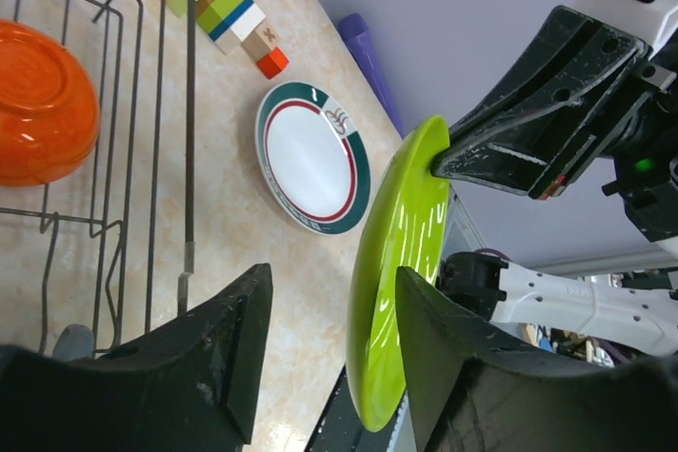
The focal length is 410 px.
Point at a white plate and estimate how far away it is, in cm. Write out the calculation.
Position in the image: (310, 151)
Opposite edges: (277, 86), (349, 230)
Apparent span = sqrt((349 - 277)**2 + (230 - 86)**2) = 161 px
Physical span ~ 20.0 cm
Depth = focal length * physical span / apparent span = 410 * 20.0 / 161 = 50.9 cm
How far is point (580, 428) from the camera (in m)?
0.043
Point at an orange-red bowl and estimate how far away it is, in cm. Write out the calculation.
Position in the image: (8, 95)
Opposite edges: (9, 21), (9, 185)
Apparent span = 185 - 21 = 164 px
Physical span ~ 10.0 cm
Depth = focal length * physical span / apparent span = 410 * 10.0 / 164 = 25.0 cm
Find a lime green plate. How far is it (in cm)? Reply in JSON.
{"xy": [420, 240], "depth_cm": 23.9}
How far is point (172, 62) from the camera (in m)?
0.415
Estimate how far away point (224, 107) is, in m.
0.451
